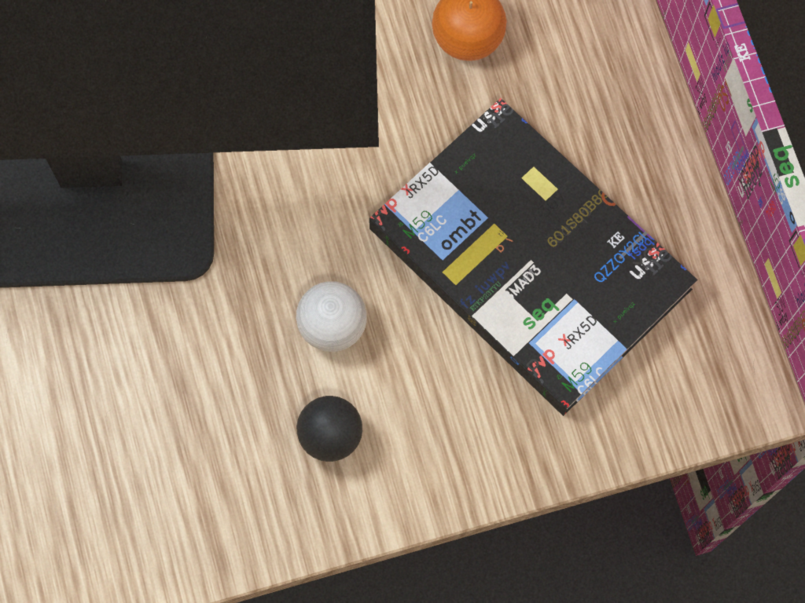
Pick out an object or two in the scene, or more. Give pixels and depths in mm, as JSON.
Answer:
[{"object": "book", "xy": [532, 255], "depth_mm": 1511}]

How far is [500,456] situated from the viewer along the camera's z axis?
4.879 ft

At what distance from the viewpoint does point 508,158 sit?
1539 mm

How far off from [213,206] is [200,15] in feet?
1.171

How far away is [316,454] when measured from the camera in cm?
144.8

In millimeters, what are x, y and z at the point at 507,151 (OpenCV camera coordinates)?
(95, -136, 1541)

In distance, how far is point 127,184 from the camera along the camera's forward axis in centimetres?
155.1

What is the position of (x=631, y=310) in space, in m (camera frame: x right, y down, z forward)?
(0.201, 0.008, 1.497)

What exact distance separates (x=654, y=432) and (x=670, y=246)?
173 mm

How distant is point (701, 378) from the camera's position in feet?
4.949

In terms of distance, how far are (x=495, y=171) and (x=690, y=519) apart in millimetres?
723

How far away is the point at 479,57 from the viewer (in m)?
1.569

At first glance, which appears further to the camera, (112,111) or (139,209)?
(139,209)

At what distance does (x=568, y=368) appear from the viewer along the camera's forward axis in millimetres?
1481

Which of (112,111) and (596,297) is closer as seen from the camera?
(112,111)

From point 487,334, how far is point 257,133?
268mm

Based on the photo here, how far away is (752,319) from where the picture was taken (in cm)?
152.5

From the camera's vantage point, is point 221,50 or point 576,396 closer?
point 221,50
